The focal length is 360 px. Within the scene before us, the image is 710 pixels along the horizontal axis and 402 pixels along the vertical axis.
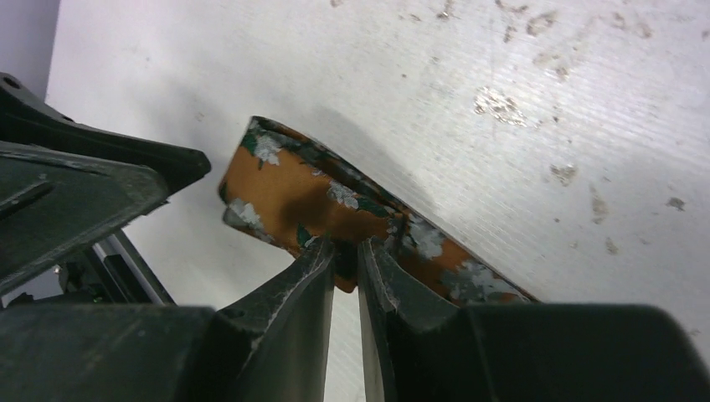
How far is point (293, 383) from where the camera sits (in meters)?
0.072

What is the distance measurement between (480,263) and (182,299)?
0.227 m

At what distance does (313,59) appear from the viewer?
0.637 feet

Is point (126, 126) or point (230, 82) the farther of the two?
point (126, 126)

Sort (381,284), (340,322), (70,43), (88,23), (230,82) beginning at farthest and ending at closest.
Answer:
(70,43), (88,23), (230,82), (340,322), (381,284)

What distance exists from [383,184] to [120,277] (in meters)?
0.285

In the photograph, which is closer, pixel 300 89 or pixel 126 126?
pixel 300 89

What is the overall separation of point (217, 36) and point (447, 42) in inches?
6.34

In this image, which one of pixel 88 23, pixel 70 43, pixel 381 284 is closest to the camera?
pixel 381 284

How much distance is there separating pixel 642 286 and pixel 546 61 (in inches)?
3.33

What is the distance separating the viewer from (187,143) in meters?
0.263

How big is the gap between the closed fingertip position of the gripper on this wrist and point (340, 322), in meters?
0.062

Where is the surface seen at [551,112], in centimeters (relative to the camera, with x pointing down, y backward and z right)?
(-3.2, -13.2, 7.3)

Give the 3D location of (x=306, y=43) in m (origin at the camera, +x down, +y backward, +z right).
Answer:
(-0.085, -0.196, -0.025)

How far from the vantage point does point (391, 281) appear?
0.095 meters

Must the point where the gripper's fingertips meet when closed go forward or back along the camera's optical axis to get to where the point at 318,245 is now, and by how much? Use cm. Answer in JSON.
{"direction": "back", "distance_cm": 1.8}

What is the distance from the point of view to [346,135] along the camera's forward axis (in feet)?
0.603

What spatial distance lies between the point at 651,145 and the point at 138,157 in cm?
22.6

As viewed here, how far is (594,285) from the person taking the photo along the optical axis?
12.7cm

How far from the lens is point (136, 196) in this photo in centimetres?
13.0

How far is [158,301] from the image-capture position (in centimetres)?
30.4

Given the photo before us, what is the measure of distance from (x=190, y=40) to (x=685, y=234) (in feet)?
0.952

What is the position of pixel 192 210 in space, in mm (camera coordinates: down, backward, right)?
(7, -263, -116)

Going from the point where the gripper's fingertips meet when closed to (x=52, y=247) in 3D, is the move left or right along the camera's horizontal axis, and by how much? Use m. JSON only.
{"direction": "left", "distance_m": 0.102}

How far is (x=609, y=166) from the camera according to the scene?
12.3 centimetres

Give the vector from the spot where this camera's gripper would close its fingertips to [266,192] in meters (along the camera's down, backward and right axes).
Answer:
(-0.022, -0.009, -0.034)

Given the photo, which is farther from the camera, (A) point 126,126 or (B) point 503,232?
(A) point 126,126
